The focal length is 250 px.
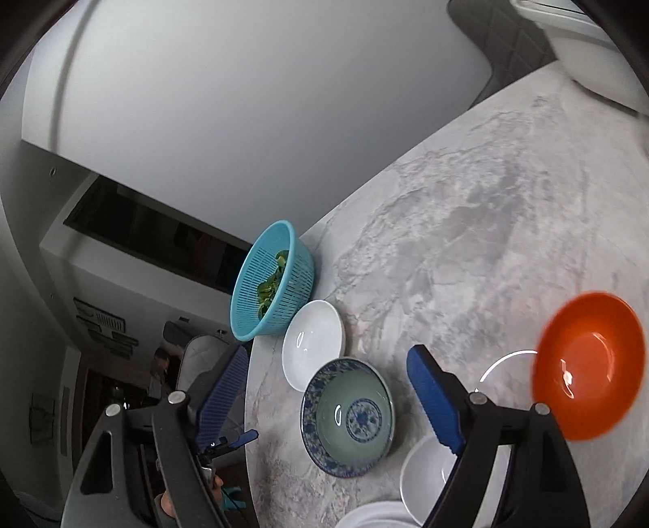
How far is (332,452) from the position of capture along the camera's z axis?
258 mm

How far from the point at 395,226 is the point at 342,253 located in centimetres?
11.4

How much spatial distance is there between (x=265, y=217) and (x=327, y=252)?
623 millimetres

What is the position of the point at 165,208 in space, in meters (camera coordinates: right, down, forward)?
(-0.698, -0.302, 0.894)

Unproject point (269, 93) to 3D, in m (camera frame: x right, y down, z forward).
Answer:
(-0.178, -0.591, 0.627)

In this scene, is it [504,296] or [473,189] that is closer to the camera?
[504,296]

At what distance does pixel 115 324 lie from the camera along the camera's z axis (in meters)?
1.54

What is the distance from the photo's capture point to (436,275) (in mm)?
284

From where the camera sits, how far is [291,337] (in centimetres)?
46.4

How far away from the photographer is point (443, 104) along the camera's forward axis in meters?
0.67

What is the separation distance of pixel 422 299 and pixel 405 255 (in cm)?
7.3

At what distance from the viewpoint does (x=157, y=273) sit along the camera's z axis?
157.1cm

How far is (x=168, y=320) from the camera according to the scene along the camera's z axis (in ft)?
5.30

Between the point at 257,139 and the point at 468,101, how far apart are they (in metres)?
0.81

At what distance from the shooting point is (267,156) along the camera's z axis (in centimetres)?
80.2

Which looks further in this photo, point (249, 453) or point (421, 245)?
point (249, 453)

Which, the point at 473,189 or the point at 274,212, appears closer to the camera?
the point at 473,189
